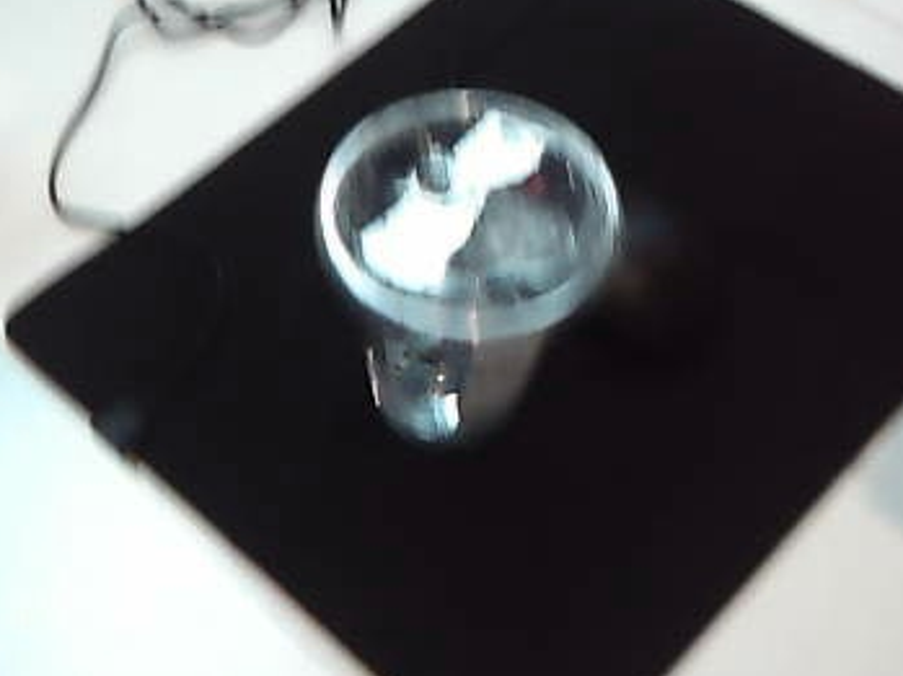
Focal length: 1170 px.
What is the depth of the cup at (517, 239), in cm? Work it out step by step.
Real size ≈ 9.2 cm
Opposite edges: (351, 301), (620, 201)
Size in the image = √((620 − 351)² + (301 − 201)²) = 287 px
Distance = focal length × real size ÷ size in the image = 1170 × 9.2 ÷ 287 = 37.5 cm
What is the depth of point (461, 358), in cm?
36.7
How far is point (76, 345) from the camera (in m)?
0.47
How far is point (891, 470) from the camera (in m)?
0.44
